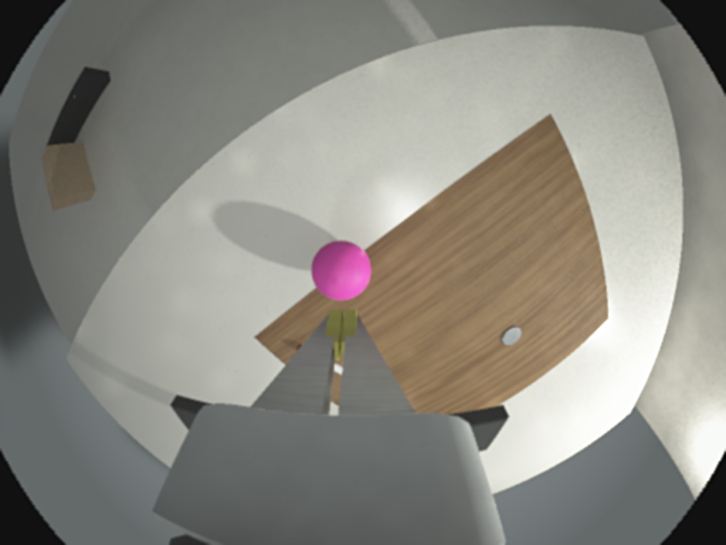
Please give the three-axis offset from the jaws to the ball. Answer: 0.5 cm to the left; 0.7 cm up; 4.9 cm forward
Teleop here — fingers closer to the surface at (458, 259) or the coin? Answer: The surface at (458, 259)
Move the end effector until it points at the surface at (566, 227) — how far in each direction, sideways and vertical? Answer: 22.7 cm to the right; 3.9 cm up
How far must I translate sideways so my jaws align with the surface at (322, 104)? Answer: 2.2 cm to the left
